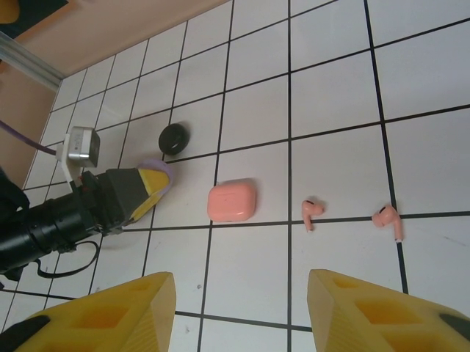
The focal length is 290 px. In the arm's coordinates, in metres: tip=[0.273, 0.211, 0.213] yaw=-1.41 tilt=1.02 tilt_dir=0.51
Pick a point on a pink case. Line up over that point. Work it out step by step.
Pink case: pixel (232, 200)
Spot straight below the gripper: (354, 307)
Gap right in the picture ≈ -0.105 m
Gap up in the picture ≈ 0.114 m
Picture right, in the arm's axes = (cos(yaw), sin(yaw)) = (cos(-1.41), sin(-1.41)) = (0.160, -0.987)
Picture up, in the arm's axes = (-sin(yaw), cos(yaw)) = (0.987, 0.160)
Move = gap right × picture right + gap up × picture up = -0.105 × (0.160, -0.987) + 0.114 × (0.987, 0.160) = (0.096, 0.122) m
Goal = tip + move = (0.273, 0.211) + (0.096, 0.122) = (0.369, 0.333) m
Length of the move = √(0.096² + 0.122²) = 0.155 m
Already lined up (within 0.02 m)? 0.155 ≥ 0.02, so no
